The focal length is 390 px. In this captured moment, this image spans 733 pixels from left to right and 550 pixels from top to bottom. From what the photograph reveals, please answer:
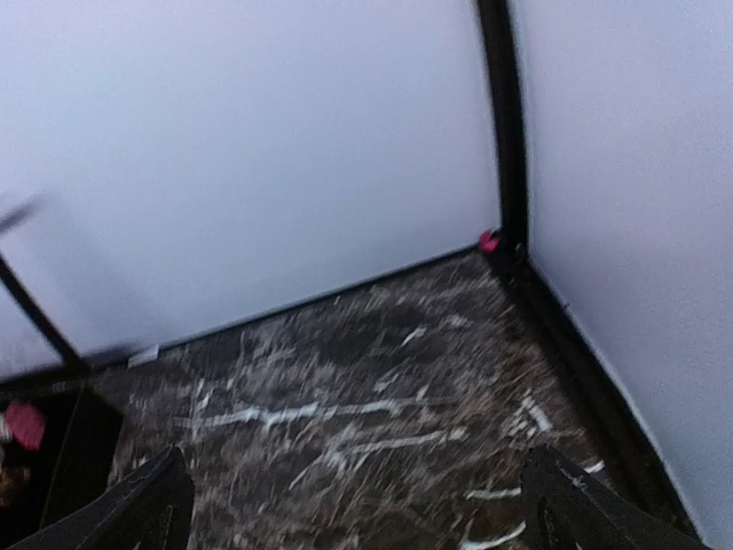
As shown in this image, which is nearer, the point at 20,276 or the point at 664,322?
the point at 664,322

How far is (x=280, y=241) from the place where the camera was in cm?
45.0

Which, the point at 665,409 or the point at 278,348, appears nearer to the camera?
the point at 665,409

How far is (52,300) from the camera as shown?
0.43m

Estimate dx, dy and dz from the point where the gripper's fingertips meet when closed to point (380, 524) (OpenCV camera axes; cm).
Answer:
(2.0, 14.9, 18.1)

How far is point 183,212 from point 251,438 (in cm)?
25.1

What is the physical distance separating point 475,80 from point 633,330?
0.968 ft

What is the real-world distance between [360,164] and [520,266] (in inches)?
9.75

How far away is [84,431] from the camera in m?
0.36

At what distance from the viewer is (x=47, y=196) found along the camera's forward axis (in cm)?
34.3

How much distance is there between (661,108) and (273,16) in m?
0.32

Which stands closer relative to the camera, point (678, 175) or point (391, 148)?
point (678, 175)

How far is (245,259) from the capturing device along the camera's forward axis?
0.46 metres

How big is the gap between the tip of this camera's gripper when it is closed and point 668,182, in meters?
0.26

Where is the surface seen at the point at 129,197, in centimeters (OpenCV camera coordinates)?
(-24.5, -8.5, 37.3)

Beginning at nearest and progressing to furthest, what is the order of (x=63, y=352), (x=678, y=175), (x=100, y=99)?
(x=678, y=175) → (x=100, y=99) → (x=63, y=352)

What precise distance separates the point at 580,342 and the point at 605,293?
0.227 feet

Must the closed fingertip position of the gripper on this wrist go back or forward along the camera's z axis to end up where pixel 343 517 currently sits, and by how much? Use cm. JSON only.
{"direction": "forward", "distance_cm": 19.3}

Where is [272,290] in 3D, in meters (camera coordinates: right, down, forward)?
(-0.106, 0.019, 0.492)

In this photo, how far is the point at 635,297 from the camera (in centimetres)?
27.6

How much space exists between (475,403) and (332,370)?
153 millimetres

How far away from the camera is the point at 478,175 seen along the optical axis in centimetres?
44.5

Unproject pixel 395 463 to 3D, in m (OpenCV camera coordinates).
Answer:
(0.035, 0.162, 0.312)

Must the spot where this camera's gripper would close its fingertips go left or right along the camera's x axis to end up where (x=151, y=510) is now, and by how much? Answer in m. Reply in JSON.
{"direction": "left", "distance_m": 0.049}

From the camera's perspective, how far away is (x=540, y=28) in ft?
0.88

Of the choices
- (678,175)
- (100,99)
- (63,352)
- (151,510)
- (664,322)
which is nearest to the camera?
(151,510)

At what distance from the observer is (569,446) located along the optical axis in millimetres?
272
